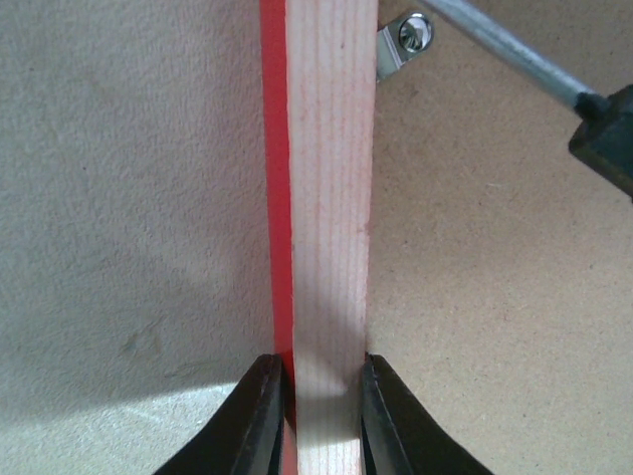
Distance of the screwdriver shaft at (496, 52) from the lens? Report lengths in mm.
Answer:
The depth is 63 millimeters.
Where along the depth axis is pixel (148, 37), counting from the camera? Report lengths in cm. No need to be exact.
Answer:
About 7 centimeters from the camera.
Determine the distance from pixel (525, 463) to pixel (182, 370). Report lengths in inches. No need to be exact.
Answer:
About 5 inches apart.
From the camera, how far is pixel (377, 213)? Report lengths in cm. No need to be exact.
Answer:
About 9 centimeters.
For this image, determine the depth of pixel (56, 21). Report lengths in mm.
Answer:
It's 65 millimeters away.
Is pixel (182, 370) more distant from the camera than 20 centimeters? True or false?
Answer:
false
